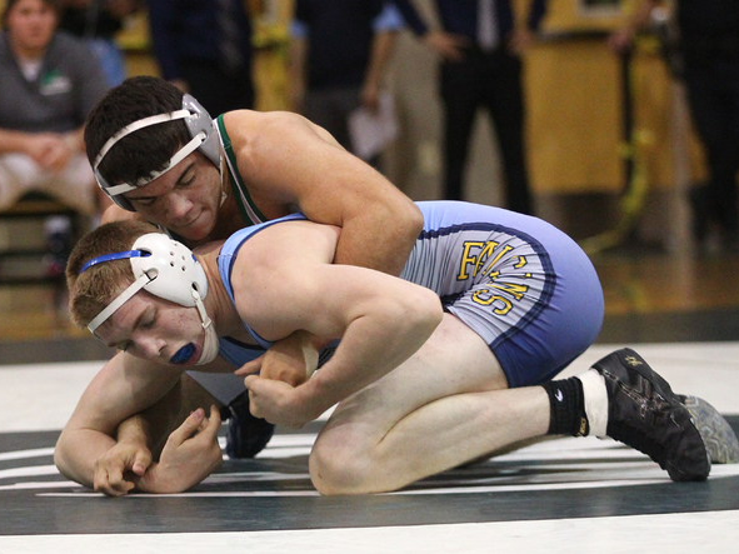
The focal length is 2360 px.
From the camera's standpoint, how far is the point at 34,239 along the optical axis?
15.1 metres

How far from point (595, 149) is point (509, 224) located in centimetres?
1118

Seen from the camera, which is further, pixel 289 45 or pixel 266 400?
pixel 289 45

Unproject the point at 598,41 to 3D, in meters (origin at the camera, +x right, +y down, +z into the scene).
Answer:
(1.48, -1.52, 15.24)

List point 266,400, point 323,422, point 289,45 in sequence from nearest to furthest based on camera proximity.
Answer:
point 266,400 → point 323,422 → point 289,45

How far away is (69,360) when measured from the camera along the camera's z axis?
7397 millimetres

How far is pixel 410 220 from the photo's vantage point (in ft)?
13.0

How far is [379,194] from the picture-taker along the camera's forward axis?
3.94 metres

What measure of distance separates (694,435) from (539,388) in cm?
35

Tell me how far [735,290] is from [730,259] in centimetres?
287

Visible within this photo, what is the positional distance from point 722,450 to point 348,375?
0.71m

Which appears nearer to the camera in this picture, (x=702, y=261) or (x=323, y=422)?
(x=323, y=422)

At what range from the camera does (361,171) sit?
4.01m

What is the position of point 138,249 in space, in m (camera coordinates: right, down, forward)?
(-0.37, -0.04, 3.76)

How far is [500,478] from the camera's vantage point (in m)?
3.99

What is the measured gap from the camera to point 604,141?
15549 mm

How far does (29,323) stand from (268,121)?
5624mm

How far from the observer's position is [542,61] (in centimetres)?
1522

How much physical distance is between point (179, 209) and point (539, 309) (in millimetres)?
664

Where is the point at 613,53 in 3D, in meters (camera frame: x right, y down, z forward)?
(1.53, -1.41, 14.81)

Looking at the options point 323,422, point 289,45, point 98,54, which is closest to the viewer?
point 323,422

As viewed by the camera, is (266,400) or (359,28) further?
(359,28)

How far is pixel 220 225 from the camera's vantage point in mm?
4441
